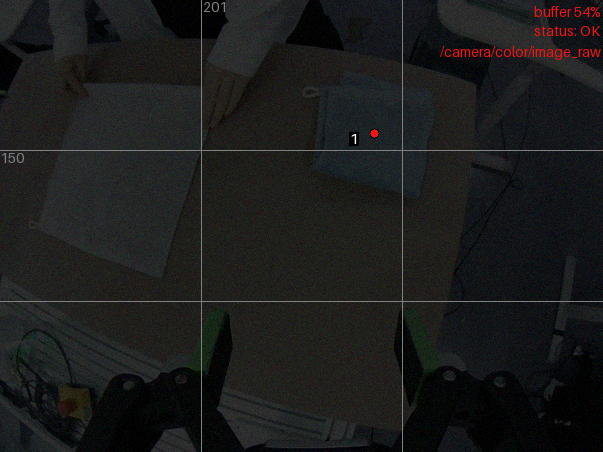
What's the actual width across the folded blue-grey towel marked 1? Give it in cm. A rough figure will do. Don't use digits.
eighteen centimetres

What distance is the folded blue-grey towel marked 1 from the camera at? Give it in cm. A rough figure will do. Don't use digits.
fifty centimetres

